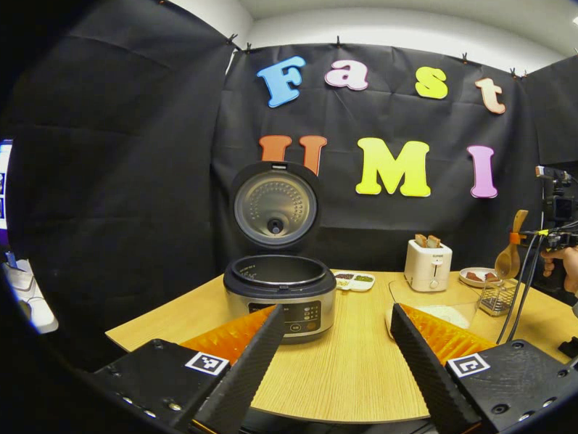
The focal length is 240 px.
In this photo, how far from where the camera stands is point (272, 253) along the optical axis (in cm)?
58.7

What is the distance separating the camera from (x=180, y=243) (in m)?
0.953

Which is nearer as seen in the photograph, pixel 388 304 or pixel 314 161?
pixel 388 304

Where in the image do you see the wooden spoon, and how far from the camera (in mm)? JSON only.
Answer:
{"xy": [509, 258], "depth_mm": 303}

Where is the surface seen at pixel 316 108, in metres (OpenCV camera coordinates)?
(0.103, -0.572, 0.969)

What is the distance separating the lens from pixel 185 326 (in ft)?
1.407

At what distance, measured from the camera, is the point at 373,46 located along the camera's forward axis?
85.6 centimetres

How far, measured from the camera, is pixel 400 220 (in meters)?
0.907

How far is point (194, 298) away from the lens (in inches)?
22.97

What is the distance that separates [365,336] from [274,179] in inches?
17.82

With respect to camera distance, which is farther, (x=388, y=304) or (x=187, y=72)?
(x=187, y=72)

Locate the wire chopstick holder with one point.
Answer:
[497, 297]

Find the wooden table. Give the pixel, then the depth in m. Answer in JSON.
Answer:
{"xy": [356, 372], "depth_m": 0.298}

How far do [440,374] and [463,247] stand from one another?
102.8cm

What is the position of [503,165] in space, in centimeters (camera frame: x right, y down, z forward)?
(96.3, -26.7, 69.5)

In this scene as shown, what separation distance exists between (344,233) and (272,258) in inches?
19.35

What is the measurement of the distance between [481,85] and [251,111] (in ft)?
4.031

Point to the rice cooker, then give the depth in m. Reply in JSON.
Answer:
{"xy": [279, 295], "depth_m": 0.372}

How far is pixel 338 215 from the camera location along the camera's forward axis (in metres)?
0.963

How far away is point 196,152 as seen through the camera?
975 mm

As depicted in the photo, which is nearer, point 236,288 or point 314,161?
point 236,288
